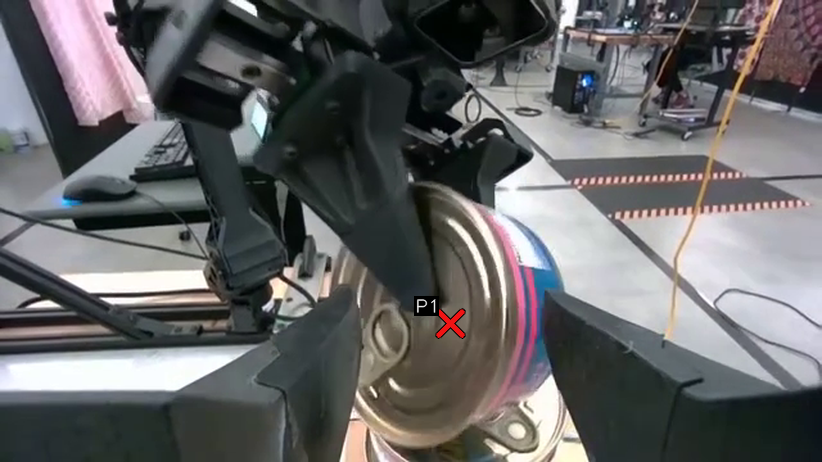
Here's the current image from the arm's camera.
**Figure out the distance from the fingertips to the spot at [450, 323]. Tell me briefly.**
The gap between the jaw tips and the spot at [450, 323] is about 0.027 meters.

